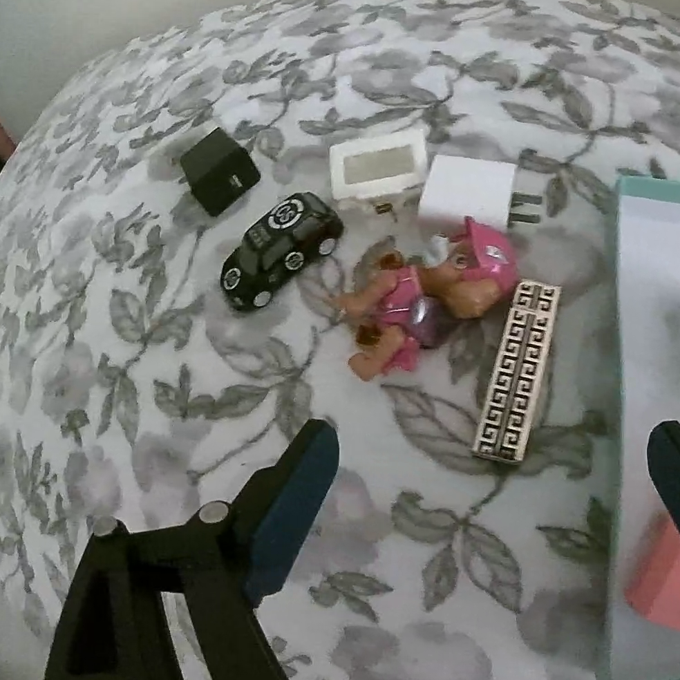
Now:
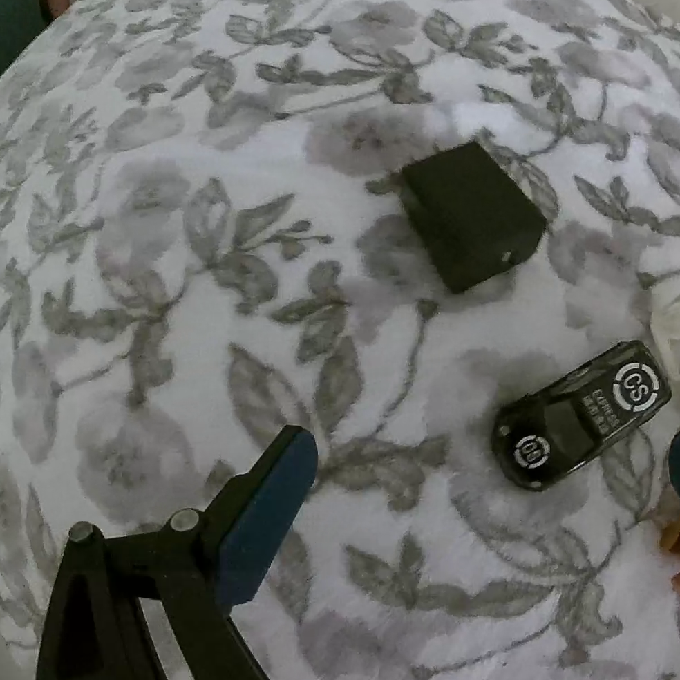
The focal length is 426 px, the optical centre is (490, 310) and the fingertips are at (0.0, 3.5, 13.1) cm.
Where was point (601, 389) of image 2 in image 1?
[261, 222]
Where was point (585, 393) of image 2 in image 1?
[251, 228]
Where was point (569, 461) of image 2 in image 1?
[257, 279]
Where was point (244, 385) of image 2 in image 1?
[116, 307]
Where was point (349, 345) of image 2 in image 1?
[162, 264]
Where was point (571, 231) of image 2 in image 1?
[289, 153]
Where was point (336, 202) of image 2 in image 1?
[163, 196]
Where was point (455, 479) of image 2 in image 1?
[207, 319]
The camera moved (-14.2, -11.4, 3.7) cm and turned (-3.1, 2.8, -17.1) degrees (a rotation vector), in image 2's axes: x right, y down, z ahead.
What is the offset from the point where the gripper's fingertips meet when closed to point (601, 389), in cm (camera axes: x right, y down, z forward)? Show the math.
Same point in image 1: (261, 222)
Lens distortion: too large to triangulate
Estimated depth ≈ 14.1 cm
Right of the camera ≈ 3.8 cm
Down from the camera ≈ 2.7 cm
Offset = (right, down, depth) − fingertips = (3.8, 2.7, 14.1) − (0.0, 3.5, 13.1) = (3.8, -0.8, 1.0) cm
Between the fingers? maybe
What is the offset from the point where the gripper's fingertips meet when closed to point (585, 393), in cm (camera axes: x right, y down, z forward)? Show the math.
Same point in image 1: (251, 228)
Lens distortion: too large to triangulate
Estimated depth ≈ 14.0 cm
Right of the camera = (x − centre x) × depth ÷ focal length = (585 − 490) × 14.0 ÷ 426 = 3.1 cm
Down from the camera = (y − centre y) × depth ÷ focal length = (393 − 310) × 14.0 ÷ 426 = 2.7 cm
Offset = (right, down, depth) − fingertips = (3.1, 2.7, 14.0) − (0.0, 3.5, 13.1) = (3.1, -0.8, 0.9) cm
Between the fingers? maybe
